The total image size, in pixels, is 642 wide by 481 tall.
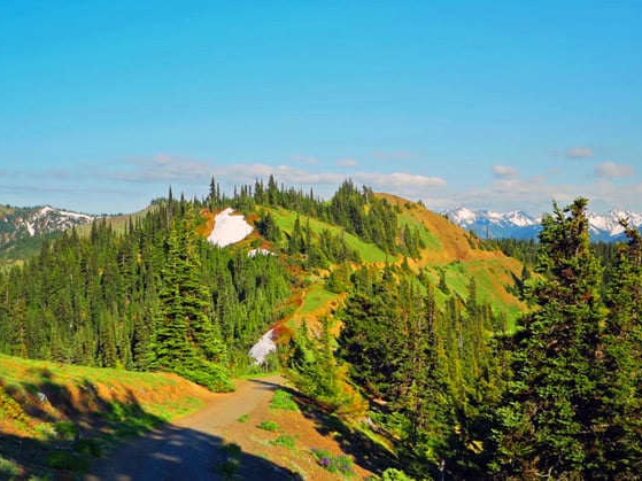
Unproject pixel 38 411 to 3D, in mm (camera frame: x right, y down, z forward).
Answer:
(-12036, 7318, 21656)

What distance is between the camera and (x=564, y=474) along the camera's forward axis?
70.4 feet

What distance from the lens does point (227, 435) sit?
26.4 metres

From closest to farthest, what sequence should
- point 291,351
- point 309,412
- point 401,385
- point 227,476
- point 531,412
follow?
1. point 227,476
2. point 531,412
3. point 309,412
4. point 401,385
5. point 291,351

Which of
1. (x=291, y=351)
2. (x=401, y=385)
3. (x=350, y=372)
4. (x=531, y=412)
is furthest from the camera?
(x=291, y=351)

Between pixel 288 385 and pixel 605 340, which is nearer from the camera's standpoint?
pixel 605 340

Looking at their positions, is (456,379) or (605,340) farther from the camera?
(456,379)

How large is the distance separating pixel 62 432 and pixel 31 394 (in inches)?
131

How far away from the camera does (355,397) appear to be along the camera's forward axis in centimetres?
3952

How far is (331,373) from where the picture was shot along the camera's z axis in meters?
38.8

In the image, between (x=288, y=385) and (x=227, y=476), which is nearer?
(x=227, y=476)

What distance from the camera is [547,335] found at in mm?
23122

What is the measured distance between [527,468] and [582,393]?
4.17 metres

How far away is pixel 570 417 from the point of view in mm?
21808

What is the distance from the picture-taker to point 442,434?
136 ft

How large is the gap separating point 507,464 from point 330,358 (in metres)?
21.9

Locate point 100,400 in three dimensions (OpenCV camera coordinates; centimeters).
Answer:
(-1187, 863, 2728)

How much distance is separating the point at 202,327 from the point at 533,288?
102ft

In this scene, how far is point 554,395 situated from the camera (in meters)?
22.2

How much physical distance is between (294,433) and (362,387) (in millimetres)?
31364

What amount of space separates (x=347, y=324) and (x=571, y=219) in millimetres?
43008

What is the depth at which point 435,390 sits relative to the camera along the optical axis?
48.7 meters

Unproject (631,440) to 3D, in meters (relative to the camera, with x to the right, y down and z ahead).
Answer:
(13.64, 8.80, 21.48)
